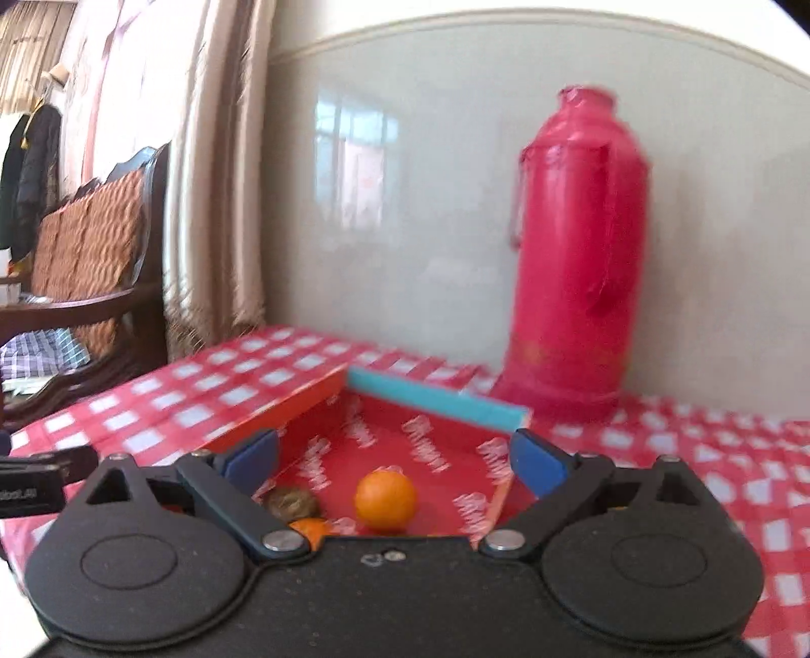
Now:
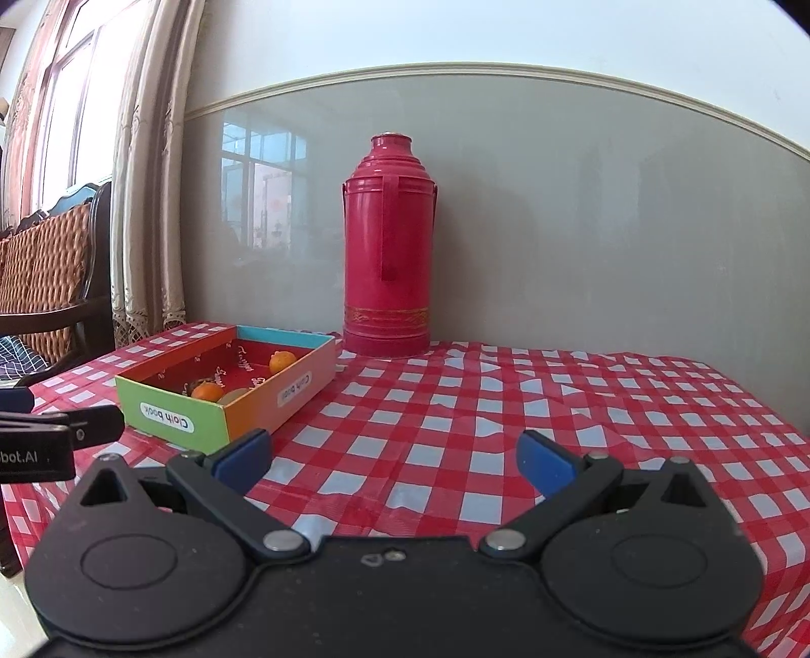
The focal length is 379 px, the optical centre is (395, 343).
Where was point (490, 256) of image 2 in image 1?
[693, 283]
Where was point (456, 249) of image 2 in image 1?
[654, 267]
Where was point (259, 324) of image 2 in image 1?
[365, 337]
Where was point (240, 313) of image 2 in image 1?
[339, 318]
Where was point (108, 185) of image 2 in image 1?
[167, 145]
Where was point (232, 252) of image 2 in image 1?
[332, 236]
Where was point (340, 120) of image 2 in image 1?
[493, 68]
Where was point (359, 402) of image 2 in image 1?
hidden
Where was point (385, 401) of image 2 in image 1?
hidden
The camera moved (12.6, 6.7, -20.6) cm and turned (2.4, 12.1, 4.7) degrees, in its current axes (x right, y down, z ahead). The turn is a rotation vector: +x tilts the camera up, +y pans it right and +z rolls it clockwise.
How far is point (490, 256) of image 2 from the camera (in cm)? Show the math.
Match in image 1: (693, 283)
Lens distortion: too large to triangulate
Estimated depth ≈ 66.4 cm
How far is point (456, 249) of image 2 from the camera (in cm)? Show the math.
Match in image 1: (654, 267)
Lens distortion: too large to triangulate
Estimated depth ≈ 67.6 cm
